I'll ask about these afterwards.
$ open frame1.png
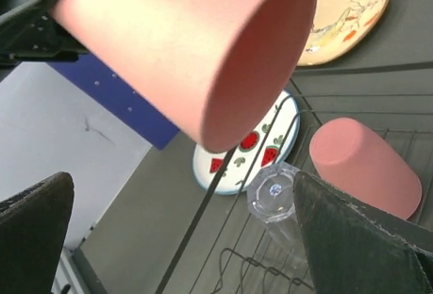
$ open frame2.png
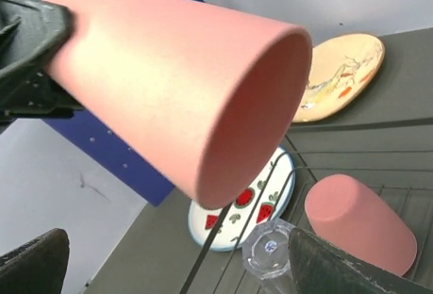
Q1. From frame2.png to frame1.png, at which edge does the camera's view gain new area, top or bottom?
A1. bottom

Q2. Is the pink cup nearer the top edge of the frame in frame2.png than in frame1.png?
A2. no

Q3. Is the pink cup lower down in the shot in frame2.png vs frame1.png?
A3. yes

